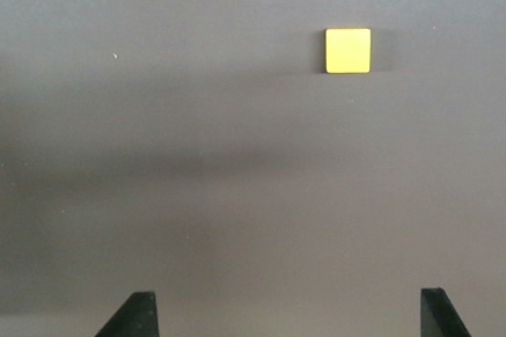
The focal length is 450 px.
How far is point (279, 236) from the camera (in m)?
0.630
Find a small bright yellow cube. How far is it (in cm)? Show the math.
Pixel: (347, 44)
Endpoints: (325, 50), (369, 50)
Apparent size = 369 - 325 = 44 px
Physical size ~ 5.1 cm
Depth = focal length * physical size / apparent size = 450 * 5.1 / 44 = 52.2 cm
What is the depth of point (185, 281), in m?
0.654
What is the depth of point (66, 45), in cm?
56.3
